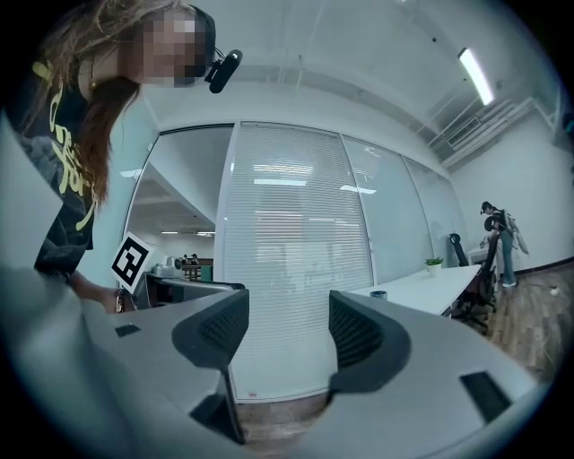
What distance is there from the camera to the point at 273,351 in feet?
2.139

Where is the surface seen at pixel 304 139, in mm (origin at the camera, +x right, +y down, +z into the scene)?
(165, -876, 1214)

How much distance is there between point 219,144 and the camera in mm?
1332

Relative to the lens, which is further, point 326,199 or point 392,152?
point 392,152

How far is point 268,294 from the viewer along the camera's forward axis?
2.517ft

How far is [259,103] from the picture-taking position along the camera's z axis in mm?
1196

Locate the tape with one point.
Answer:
(378, 295)

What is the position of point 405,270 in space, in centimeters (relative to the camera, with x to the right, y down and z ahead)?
(112.7, 41.9, 101.8)

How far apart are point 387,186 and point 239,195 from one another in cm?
147.6

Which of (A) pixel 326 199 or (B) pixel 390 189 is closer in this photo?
(A) pixel 326 199

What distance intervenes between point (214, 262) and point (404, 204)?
1.866 m

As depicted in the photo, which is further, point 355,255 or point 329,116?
point 329,116

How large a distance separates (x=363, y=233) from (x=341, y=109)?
69.67 inches

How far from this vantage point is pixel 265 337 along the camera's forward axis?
679 millimetres

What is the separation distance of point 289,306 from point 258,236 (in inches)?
19.03

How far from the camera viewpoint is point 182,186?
1.807 meters

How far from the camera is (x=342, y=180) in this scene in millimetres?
1140

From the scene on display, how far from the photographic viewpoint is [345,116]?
143.7cm
